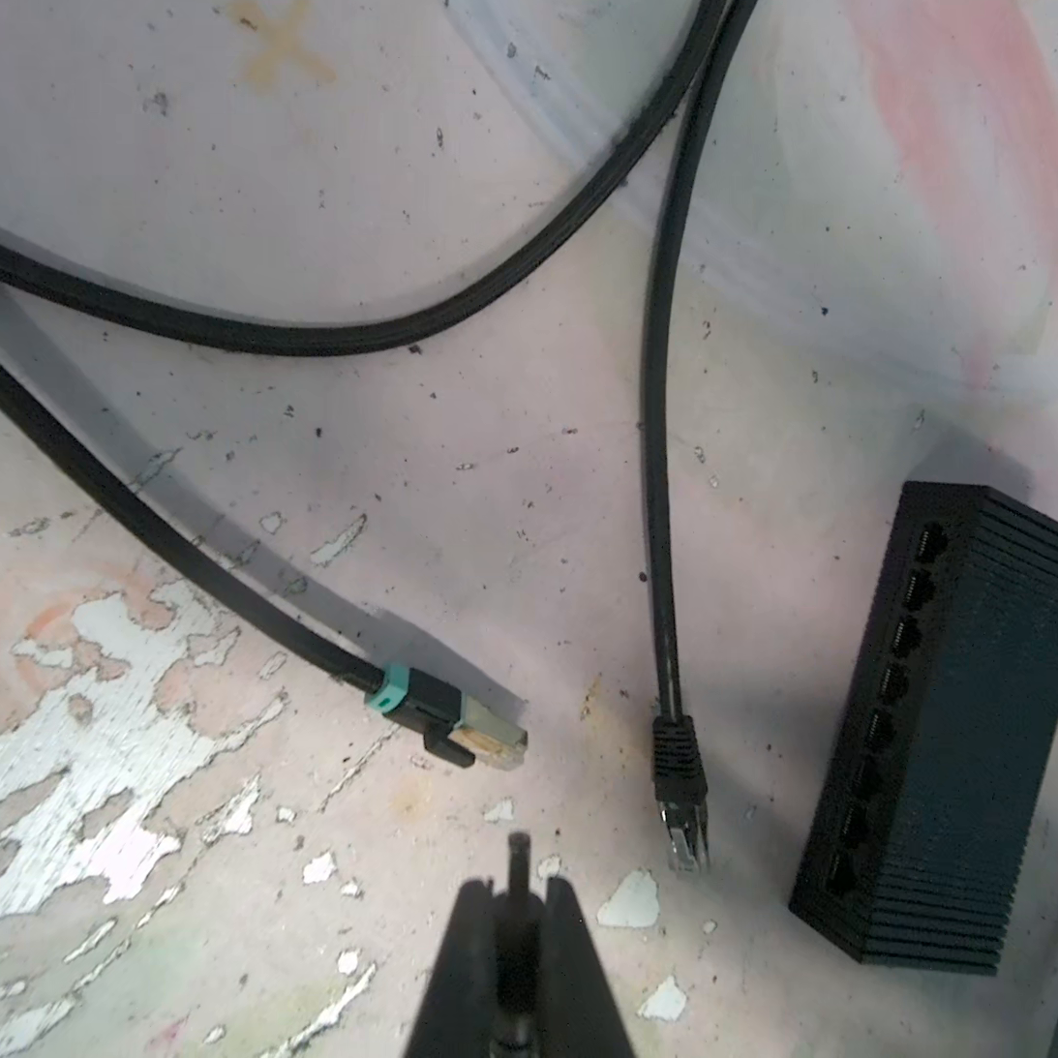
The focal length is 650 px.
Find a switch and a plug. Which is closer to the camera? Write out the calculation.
Switch: pixel (954, 751), depth ≈ 20.2 cm
Plug: pixel (439, 709), depth ≈ 15.5 cm
Comparison: 15.5 < 20.2
Closer: plug
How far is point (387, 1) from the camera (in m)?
0.150
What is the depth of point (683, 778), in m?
0.184
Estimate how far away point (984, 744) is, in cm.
20.7
